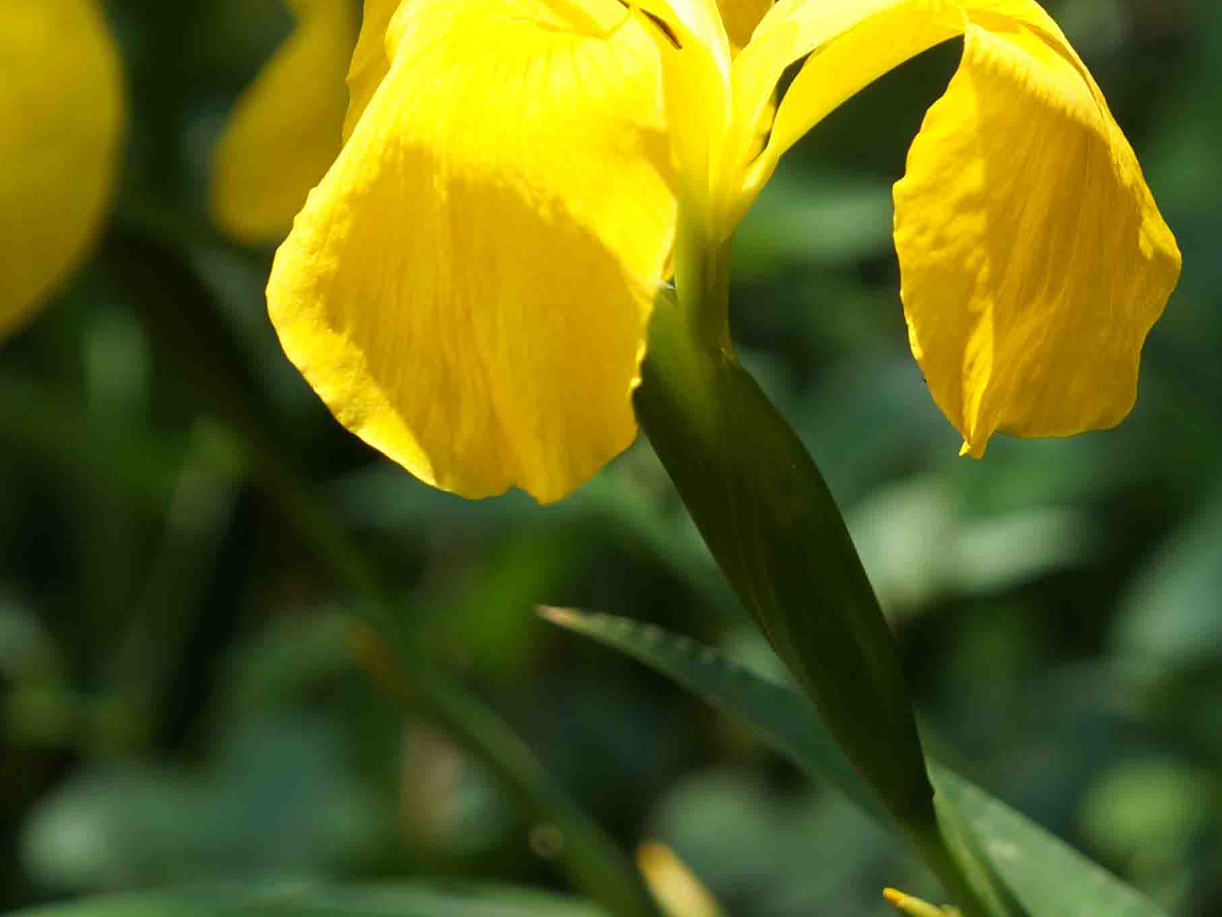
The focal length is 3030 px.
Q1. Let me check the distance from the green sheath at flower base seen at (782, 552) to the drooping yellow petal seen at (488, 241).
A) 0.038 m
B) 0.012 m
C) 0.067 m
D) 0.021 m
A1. A) 0.038 m

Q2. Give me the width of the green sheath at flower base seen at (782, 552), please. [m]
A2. 0.011 m.

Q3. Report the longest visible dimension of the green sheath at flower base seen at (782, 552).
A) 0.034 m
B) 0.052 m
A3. B) 0.052 m

